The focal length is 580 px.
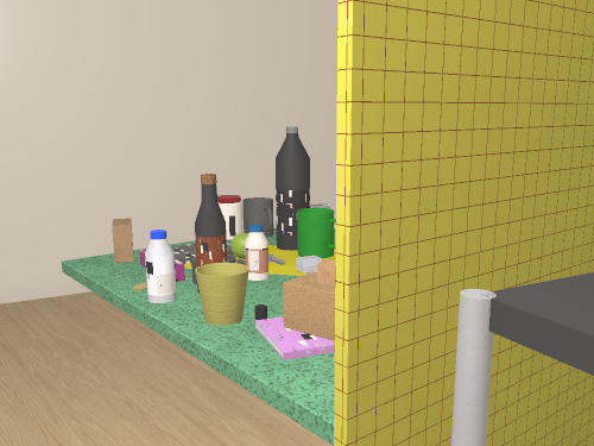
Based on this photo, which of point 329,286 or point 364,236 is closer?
point 364,236

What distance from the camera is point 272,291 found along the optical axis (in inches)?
44.93

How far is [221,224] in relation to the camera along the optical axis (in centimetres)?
110.9

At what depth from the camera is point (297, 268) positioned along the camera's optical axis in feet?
4.256

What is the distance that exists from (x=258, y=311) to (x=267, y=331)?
83mm

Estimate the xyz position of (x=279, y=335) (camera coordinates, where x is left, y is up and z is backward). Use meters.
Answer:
(0.026, -0.173, -0.880)

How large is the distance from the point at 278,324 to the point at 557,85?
53.0cm

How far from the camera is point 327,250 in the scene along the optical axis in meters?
1.409

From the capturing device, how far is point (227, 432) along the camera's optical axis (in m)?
2.240

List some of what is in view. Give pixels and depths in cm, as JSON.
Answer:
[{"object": "bottle", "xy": [291, 188], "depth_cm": 146.0}, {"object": "block", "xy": [326, 272], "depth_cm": 89.0}]

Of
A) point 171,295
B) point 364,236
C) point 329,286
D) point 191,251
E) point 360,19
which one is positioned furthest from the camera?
point 191,251

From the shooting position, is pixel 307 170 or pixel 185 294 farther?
pixel 307 170

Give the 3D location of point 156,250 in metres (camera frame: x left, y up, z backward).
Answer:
(0.258, -0.050, -1.059)

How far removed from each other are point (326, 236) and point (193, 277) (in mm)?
357

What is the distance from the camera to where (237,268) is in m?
1.007

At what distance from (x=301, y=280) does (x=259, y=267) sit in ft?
1.024

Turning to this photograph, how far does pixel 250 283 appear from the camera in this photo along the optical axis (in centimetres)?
119.9

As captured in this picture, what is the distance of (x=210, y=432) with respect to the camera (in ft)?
7.350
